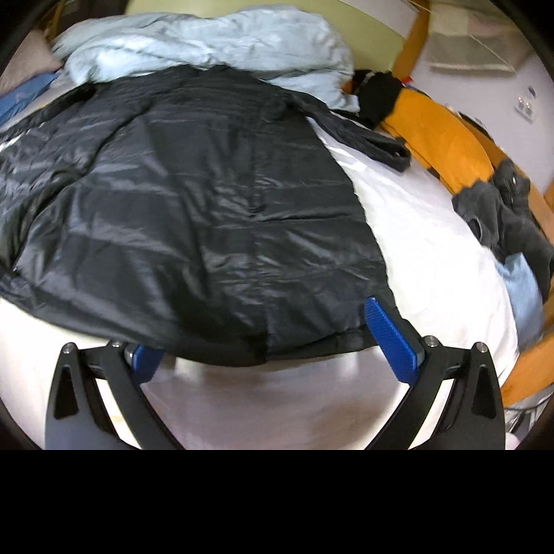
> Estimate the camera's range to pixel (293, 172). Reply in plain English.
It's about 20 cm away.
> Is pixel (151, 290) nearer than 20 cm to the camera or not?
yes
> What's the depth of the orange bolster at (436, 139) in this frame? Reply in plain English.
I'd estimate 47 cm.
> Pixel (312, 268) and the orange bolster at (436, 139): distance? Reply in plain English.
67 cm or so.
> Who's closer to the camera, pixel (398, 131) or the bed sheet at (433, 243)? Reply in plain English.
The bed sheet at (433, 243).
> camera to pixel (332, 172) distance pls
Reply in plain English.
Looks like 22 cm.
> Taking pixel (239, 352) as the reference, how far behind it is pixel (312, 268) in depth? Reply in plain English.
Something like 4 cm.
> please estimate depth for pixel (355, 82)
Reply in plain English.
Its depth is about 70 cm.
